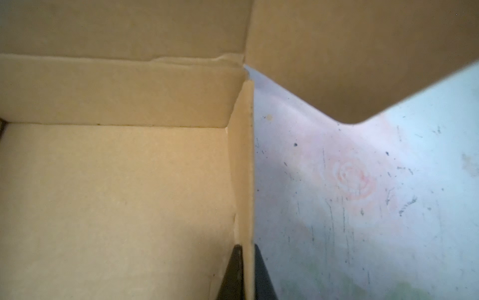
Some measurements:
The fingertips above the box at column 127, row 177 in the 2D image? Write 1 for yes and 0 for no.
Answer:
0
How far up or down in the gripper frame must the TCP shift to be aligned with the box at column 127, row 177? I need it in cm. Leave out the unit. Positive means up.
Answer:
2.6
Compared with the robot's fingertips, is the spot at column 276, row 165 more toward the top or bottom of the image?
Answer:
top
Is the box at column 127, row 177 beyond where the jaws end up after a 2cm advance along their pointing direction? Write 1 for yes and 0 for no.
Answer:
1
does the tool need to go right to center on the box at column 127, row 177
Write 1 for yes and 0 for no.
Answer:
0
